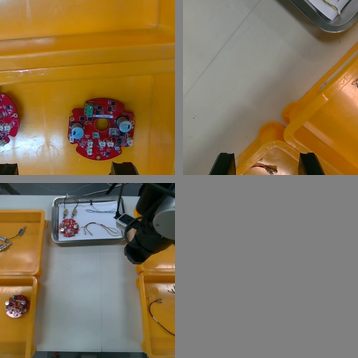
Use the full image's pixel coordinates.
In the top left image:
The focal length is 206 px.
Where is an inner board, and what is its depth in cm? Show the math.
Position in the image: (100, 129)
Endpoints: (68, 125), (133, 133)
Apparent span = √((133 - 68)² + (133 - 125)²) = 65 px
Actual span ≈ 9.0 cm
Depth = focal length · actual span / apparent span = 206 · 9.0 / 65 = 28.5 cm
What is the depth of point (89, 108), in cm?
27.0
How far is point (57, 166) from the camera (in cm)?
31.5
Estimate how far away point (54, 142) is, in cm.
30.0
